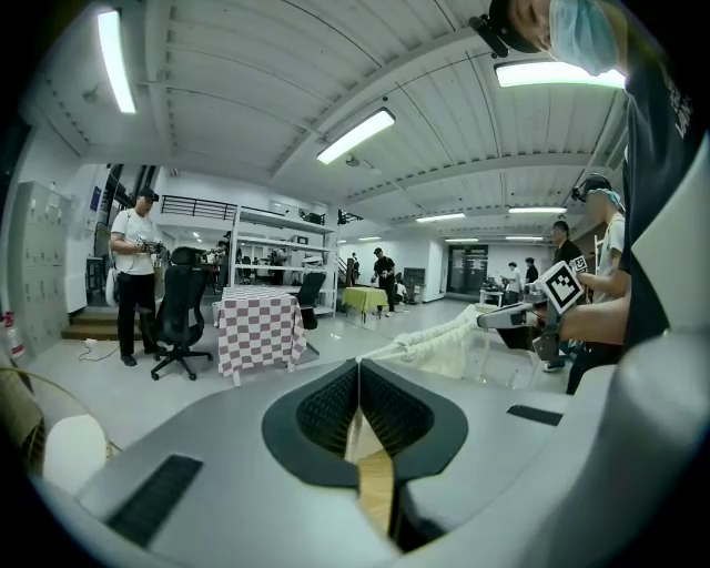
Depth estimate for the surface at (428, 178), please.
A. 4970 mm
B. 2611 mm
B.

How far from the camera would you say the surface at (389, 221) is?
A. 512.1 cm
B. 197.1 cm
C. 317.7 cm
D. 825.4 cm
A.

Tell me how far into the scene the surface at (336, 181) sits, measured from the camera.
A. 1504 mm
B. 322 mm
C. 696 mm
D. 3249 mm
D.

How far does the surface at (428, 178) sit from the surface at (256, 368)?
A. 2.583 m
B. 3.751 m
B.

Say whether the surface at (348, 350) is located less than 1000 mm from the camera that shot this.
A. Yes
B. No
B.

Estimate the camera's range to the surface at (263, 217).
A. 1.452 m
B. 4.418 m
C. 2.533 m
C.

